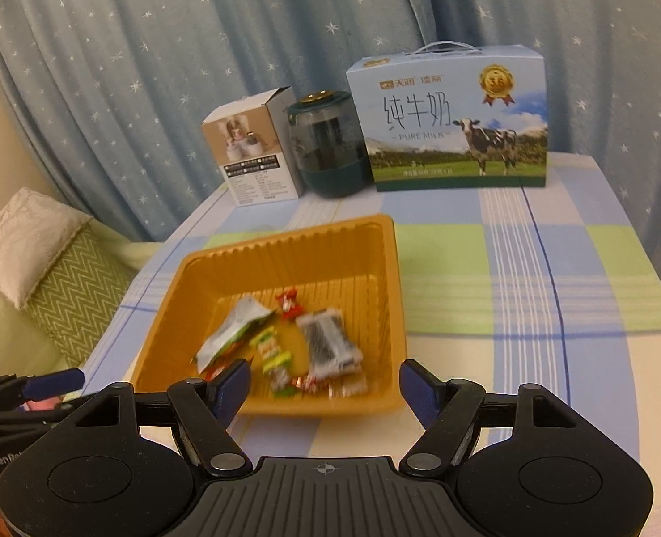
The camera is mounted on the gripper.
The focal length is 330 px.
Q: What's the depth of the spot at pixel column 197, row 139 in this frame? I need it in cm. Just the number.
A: 82.4
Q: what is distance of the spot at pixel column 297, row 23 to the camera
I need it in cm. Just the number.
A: 56.1
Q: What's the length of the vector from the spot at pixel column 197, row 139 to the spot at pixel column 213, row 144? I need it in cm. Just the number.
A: 35.2
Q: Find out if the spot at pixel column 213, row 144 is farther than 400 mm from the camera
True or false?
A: true
